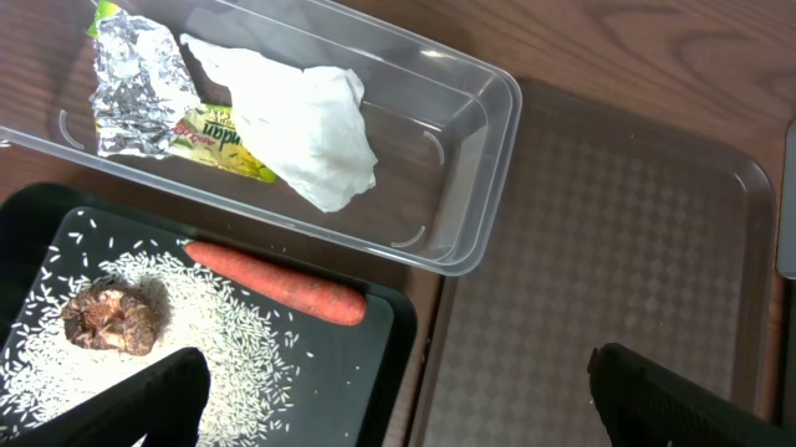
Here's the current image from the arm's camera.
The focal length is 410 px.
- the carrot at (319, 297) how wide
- Roughly 22 millimetres
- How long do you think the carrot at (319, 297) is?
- Roughly 131 millimetres
